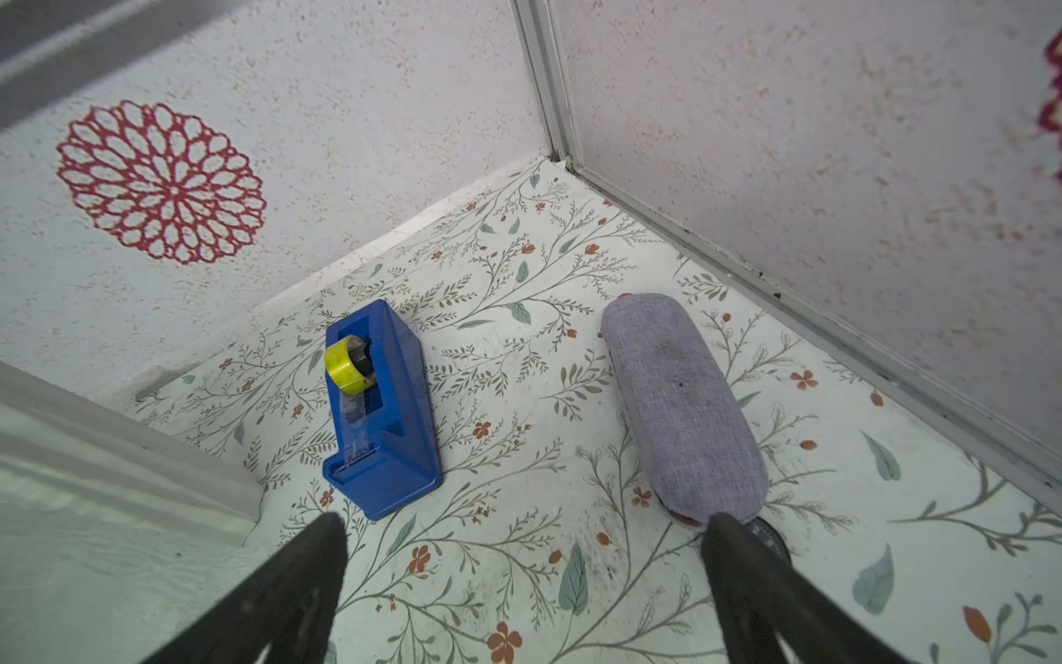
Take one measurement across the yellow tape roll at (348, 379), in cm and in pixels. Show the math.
Physical size ≈ 4.1 cm
Opposite edges: (340, 340), (355, 394)
Size in pixels = √((355 - 340)² + (394 - 340)²) = 56 px
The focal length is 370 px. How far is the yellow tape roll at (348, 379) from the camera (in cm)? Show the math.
Depth = focal length × physical size / size in pixels = 370 × 4.1 / 56 = 27.1 cm
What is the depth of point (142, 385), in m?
0.498
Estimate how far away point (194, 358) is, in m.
0.504
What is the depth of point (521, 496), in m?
0.253
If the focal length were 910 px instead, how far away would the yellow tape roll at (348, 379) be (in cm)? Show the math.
Depth = focal length × physical size / size in pixels = 910 × 4.1 / 56 = 66.6 cm
